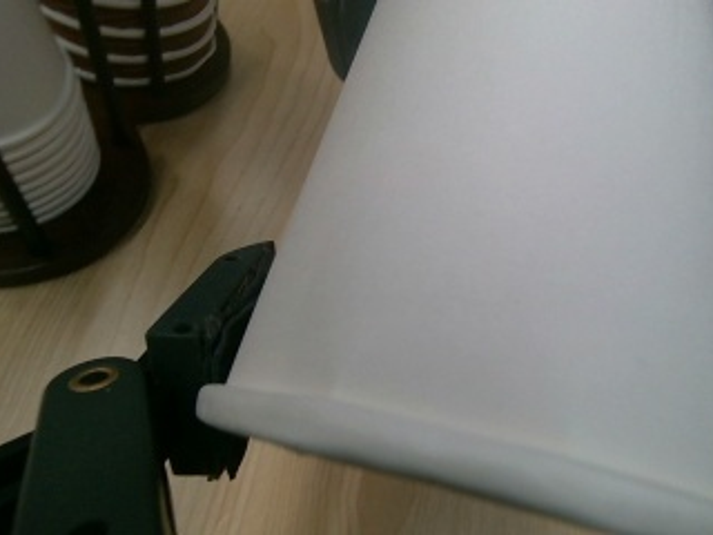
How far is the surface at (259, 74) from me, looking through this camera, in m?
0.297 metres
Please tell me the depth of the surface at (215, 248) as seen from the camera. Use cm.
23.0 centimetres
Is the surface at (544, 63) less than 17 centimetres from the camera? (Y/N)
Y
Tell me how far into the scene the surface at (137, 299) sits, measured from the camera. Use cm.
21.0 centimetres
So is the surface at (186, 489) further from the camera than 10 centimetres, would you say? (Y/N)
Y
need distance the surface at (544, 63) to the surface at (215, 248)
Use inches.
7.4 inches
